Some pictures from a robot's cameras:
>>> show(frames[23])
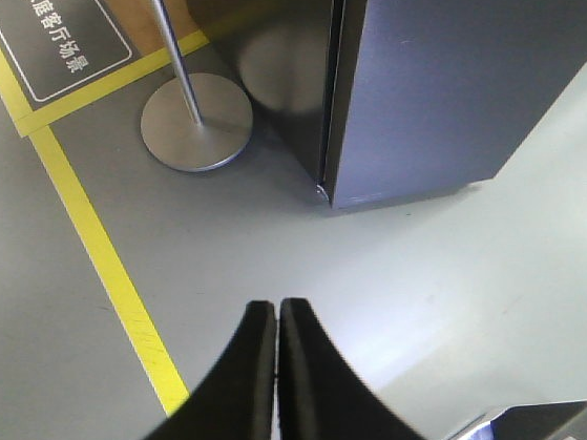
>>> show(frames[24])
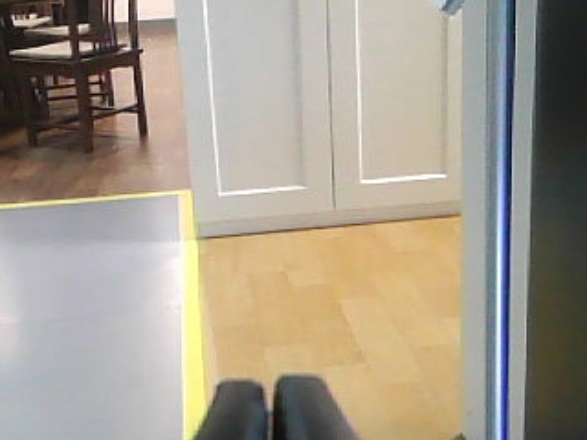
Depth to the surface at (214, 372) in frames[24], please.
73.0 inches
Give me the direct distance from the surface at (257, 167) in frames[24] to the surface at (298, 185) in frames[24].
4.9 inches
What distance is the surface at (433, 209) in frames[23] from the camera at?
45.0 inches
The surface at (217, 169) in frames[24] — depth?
97.6 inches
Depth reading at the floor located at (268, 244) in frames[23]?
43.5 inches
